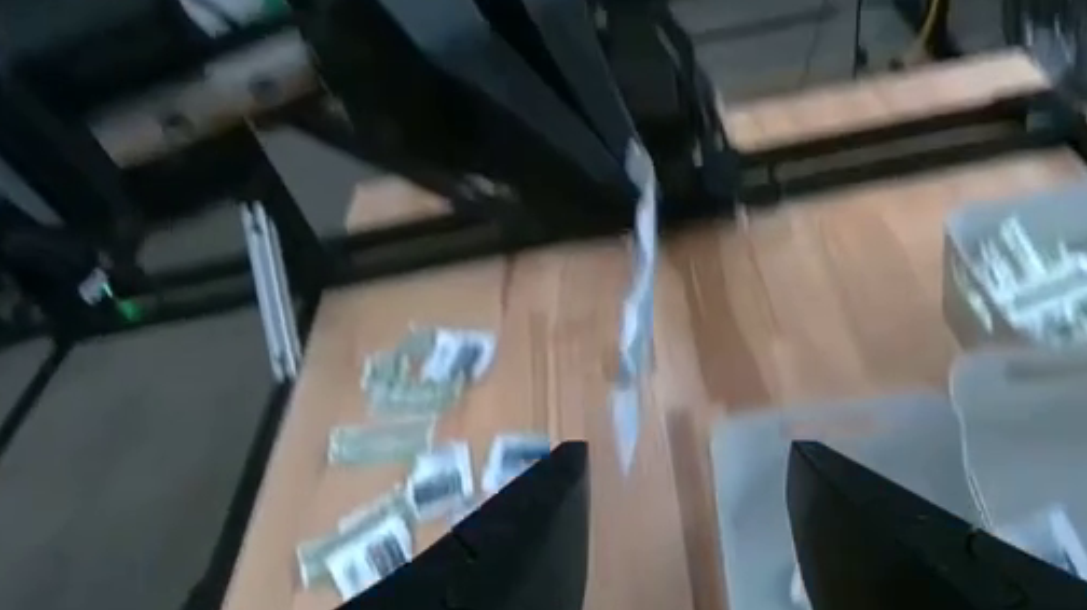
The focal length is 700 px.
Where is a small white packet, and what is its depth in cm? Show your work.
Position in the image: (438, 479)
Edge pixels: (407, 497), (470, 465)
Apparent size = √((470 - 407)² + (497 - 465)²) = 71 px
Physical size ≈ 5.0 cm
Distance = focal length · physical size / apparent size = 700 · 5.0 / 71 = 49.3 cm
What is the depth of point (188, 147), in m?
0.156
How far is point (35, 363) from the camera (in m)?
2.109
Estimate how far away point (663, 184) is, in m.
0.653
